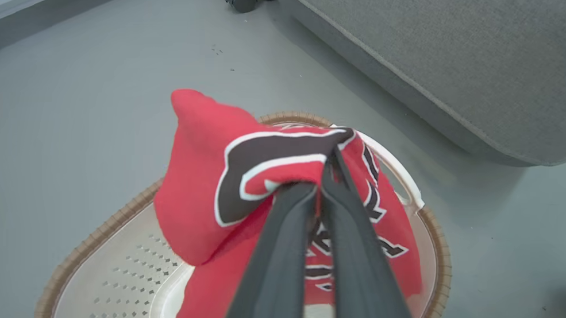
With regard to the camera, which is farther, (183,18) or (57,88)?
(183,18)

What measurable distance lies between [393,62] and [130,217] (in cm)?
34.8

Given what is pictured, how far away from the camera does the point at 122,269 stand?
10.72 inches

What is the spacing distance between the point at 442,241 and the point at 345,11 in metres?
0.31

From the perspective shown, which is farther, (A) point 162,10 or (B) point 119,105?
(A) point 162,10

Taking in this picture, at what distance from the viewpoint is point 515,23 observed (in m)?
0.22

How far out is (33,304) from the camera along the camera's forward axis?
36.1 cm

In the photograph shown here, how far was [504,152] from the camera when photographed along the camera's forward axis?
322 millimetres

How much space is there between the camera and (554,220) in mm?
405

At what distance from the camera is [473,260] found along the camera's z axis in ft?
1.26

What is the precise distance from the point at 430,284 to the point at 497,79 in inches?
8.51

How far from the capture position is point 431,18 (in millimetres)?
277

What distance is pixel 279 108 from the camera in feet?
1.55

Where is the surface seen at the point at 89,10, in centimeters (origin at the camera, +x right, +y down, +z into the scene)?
(-39.3, -30.3, 56.8)

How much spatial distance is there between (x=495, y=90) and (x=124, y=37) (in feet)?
2.00

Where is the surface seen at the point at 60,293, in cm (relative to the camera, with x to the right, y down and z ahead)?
(-16.5, 10.0, 22.5)

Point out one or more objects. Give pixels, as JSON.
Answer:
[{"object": "jersey", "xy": [200, 181]}]

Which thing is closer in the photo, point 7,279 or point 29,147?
point 7,279
